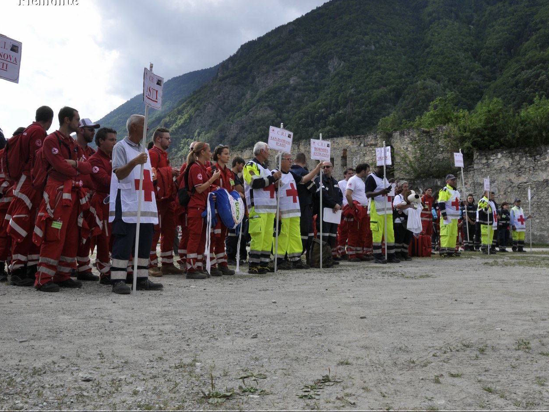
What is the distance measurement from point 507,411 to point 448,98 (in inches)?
1557

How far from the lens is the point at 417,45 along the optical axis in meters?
59.9

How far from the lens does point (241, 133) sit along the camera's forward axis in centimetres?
7371

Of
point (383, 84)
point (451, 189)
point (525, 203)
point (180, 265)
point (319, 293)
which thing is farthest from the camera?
point (383, 84)

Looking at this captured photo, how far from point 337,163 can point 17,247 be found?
27.9m

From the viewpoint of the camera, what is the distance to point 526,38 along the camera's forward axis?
1889 inches

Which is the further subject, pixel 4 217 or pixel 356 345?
pixel 4 217

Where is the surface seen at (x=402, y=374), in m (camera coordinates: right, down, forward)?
(0.69, 0.90, 2.76)

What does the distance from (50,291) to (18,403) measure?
10.9 ft

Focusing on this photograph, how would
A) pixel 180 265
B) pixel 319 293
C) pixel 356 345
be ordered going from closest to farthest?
pixel 356 345, pixel 319 293, pixel 180 265

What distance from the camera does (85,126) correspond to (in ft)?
20.9

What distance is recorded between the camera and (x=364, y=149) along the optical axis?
103 ft

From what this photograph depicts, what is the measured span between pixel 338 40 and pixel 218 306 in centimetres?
7389

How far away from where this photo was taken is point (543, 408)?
2279 mm

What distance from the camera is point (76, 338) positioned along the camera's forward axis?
3.44 metres

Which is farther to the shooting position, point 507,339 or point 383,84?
point 383,84

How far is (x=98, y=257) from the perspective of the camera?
6.48m

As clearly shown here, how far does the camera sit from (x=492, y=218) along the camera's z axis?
15.6 meters

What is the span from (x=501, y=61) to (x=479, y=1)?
19.1 m

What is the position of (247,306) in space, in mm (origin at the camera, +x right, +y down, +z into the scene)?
(-254, 926, 4772)

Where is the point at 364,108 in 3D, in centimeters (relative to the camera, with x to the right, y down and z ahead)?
(946, -1025, 5396)

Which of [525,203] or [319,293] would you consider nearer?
[319,293]

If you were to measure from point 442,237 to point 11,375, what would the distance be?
12.0 metres
